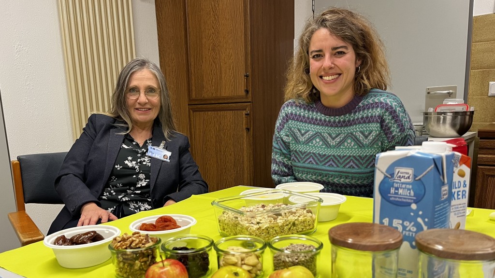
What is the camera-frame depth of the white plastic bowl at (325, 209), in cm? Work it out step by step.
Edges: (292, 200), (346, 200)
Actual size across the view ≈ 16.4 cm
Size in pixels = 346 − 292 = 54 px
Focal length ≈ 340 px
Distance from the camera = focal length × actual size ÷ size in pixels = 340 × 16.4 ÷ 54 = 103.3 cm
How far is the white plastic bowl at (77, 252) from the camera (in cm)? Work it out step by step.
Edges: (43, 242), (121, 232)
Actual size across the view ≈ 18.3 cm
Size in pixels = √((121 − 43)² + (242 − 232)²) = 79 px
Distance from the camera = focal length × actual size ÷ size in pixels = 340 × 18.3 ÷ 79 = 78.8 cm
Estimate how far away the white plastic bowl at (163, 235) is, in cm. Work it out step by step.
Edges: (128, 226), (196, 222)
Actual size across the view ≈ 18.0 cm
Size in pixels = √((196 − 128)² + (226 − 222)²) = 68 px
Distance from the camera = focal length × actual size ÷ size in pixels = 340 × 18.0 ÷ 68 = 90.0 cm
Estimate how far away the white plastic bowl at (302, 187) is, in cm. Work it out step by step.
Edges: (275, 187), (323, 187)
Actual size across the view ≈ 18.1 cm
Size in pixels = 323 − 275 = 48 px
Distance from the camera = focal length × actual size ÷ size in pixels = 340 × 18.1 ÷ 48 = 128.2 cm
